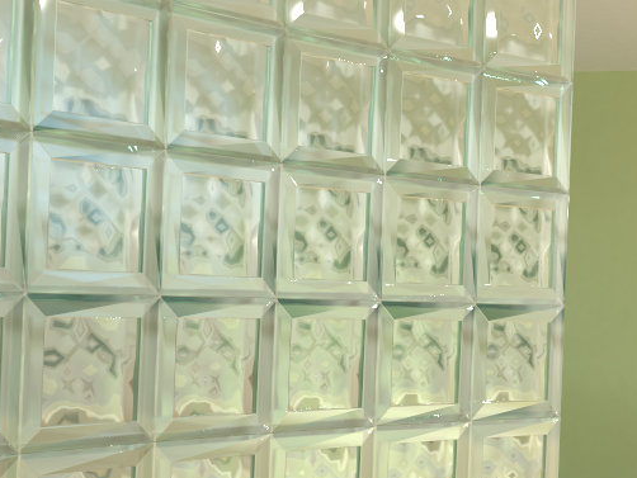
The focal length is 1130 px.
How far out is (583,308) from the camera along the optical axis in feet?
27.6

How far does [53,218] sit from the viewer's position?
146cm

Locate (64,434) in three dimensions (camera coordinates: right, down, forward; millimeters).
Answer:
(-323, 250, 1461)

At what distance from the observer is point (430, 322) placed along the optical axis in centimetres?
185

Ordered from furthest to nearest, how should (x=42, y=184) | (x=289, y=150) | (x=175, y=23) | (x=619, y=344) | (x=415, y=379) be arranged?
(x=619, y=344) → (x=415, y=379) → (x=289, y=150) → (x=175, y=23) → (x=42, y=184)

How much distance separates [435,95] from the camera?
1.86 metres

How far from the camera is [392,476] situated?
1.80m

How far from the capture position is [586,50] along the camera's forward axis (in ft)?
25.4

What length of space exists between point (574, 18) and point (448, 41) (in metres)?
0.28

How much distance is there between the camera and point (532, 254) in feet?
6.41

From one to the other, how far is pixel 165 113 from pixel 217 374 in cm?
37

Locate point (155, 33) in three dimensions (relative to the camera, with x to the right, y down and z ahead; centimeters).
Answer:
(-22, -28, 156)

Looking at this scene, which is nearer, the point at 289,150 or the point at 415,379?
the point at 289,150

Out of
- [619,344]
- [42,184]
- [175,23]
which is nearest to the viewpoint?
[42,184]

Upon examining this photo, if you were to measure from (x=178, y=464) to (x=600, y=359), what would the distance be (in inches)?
283

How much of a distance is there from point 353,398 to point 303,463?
13cm

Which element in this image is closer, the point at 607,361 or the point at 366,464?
the point at 366,464

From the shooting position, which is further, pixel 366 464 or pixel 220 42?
pixel 366 464

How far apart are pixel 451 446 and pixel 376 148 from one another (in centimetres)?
51

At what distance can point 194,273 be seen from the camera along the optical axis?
160 cm

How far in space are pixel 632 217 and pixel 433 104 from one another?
22.4 ft

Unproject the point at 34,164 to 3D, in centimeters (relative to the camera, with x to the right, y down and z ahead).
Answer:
(-35, -9, 144)

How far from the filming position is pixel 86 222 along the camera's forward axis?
1.49 m
